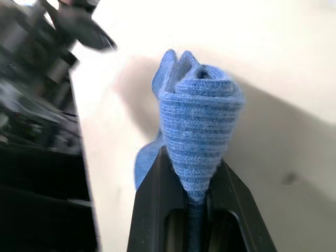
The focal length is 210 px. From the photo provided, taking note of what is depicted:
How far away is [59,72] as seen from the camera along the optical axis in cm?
17.8

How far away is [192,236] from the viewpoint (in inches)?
2.45

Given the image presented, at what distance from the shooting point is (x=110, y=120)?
0.887ft

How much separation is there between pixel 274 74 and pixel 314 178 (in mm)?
61

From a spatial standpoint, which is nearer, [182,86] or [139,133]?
[182,86]

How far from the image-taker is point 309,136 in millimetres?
98

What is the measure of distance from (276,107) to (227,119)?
0.069m

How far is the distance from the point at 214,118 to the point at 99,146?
237 millimetres

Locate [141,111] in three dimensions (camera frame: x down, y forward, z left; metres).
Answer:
(-0.015, 0.217, 0.029)

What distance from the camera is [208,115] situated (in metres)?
0.058

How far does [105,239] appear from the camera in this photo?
19.3cm

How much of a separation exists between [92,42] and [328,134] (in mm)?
166

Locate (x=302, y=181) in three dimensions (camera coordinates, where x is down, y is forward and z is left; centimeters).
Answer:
(2.6, 9.4, -6.2)

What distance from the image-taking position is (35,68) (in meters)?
0.158

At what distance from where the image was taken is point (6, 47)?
5.52 inches

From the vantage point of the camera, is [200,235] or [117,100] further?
[117,100]

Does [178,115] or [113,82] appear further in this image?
[113,82]

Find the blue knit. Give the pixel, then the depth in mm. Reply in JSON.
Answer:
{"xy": [197, 131], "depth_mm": 59}
